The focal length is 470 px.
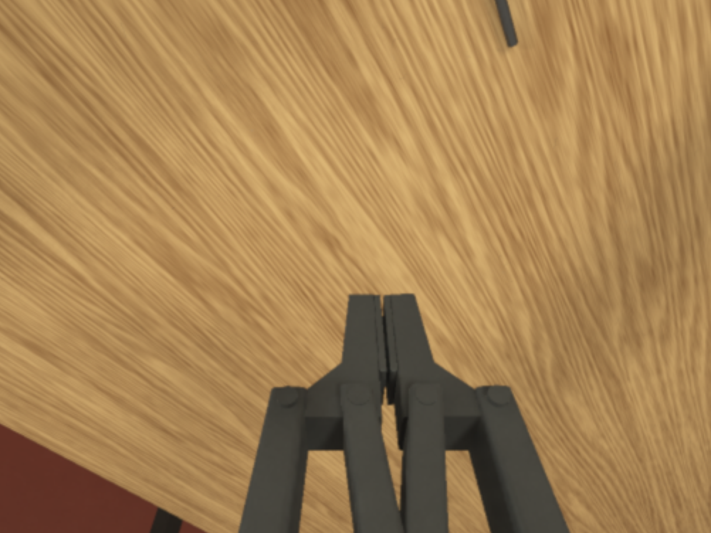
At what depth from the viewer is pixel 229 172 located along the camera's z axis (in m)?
0.42

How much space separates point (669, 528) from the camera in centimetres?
90.4

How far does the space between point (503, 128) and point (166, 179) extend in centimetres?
30.2

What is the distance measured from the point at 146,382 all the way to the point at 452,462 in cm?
48.8

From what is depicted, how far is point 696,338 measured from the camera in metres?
0.55

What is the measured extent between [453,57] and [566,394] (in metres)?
0.48

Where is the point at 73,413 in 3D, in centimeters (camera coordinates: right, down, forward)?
(-43.4, 22.5, 71.0)

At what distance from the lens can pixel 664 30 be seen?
1.117ft

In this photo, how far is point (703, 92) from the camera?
0.37 meters

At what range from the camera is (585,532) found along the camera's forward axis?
93.3cm

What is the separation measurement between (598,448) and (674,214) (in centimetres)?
43.3

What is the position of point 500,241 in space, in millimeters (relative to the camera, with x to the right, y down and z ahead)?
(142, -25, 469)

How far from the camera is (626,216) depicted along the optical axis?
0.45 metres

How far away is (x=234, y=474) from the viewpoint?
82.5 centimetres

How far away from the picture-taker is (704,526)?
0.89m

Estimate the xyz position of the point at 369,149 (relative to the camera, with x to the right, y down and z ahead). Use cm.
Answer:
(1.1, -10.2, 40.7)
